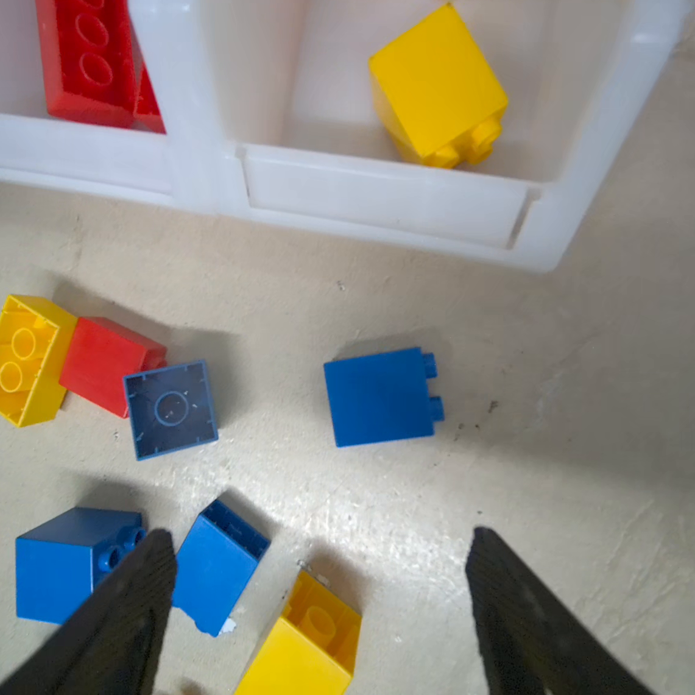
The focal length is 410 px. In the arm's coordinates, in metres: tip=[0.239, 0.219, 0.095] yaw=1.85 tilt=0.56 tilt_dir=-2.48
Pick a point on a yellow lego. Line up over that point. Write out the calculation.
Yellow lego: at (308, 641)
Spot straight below the gripper: (362, 460)
Gap right in the image ≈ -0.016 m
Gap up in the image ≈ -0.054 m
Image right, in the arm's axes = (cos(yaw), sin(yaw)) = (cos(1.85), sin(1.85)) = (-0.276, 0.961)
Image up, in the arm's axes = (-sin(yaw), cos(yaw)) = (-0.961, -0.276)
Move = gap right × image right + gap up × image up = -0.016 × (-0.276, 0.961) + (-0.054) × (-0.961, -0.276) = (0.056, 0.000) m
New position = tip + move = (0.239, 0.219) + (0.056, 0.000) = (0.295, 0.219) m
Length of the move = √(0.056² + 0.000²) = 0.056 m
Lined up before moving (within 0.02 m)? 0.056 ≥ 0.02, so no
